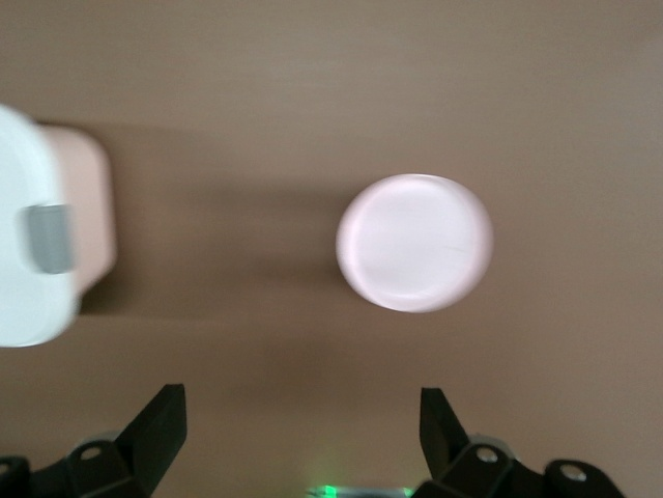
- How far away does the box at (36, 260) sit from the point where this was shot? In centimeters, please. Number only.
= 38.2
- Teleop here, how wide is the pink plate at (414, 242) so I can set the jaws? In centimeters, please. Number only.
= 21.3
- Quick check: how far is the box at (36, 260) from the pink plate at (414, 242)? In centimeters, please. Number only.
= 42.5
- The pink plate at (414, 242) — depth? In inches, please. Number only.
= 21.2
